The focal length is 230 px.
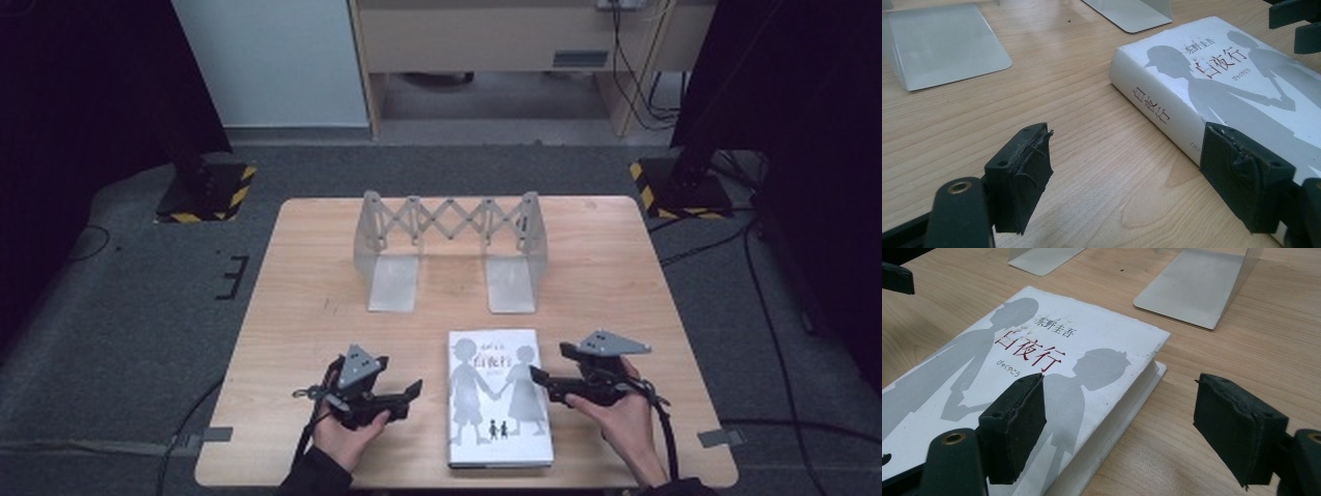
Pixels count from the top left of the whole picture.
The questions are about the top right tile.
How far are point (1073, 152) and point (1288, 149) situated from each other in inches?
5.59

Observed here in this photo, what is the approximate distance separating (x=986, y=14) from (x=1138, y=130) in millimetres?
229

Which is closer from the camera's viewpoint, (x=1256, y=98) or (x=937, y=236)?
(x=937, y=236)

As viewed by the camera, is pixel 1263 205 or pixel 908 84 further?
pixel 908 84

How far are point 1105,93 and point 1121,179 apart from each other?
0.278ft

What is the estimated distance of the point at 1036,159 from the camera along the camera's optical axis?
0.271 feet

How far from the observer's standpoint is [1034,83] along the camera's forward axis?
20.4 cm

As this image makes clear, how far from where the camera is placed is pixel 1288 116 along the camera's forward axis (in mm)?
161

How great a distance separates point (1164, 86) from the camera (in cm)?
16.6

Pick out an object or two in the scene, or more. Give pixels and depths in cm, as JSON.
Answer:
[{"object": "metal stand", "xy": [938, 44], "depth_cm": 21.6}]

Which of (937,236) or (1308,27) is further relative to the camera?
(1308,27)

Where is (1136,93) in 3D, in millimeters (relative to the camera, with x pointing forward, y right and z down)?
(187, 29, -25)

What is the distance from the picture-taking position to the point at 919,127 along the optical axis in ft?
0.524

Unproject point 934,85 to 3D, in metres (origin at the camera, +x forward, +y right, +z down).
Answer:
(0.184, -0.137, -0.032)

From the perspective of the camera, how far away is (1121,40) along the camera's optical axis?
26.9 centimetres

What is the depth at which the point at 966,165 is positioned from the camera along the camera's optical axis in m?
0.148

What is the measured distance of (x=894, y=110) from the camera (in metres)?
0.166
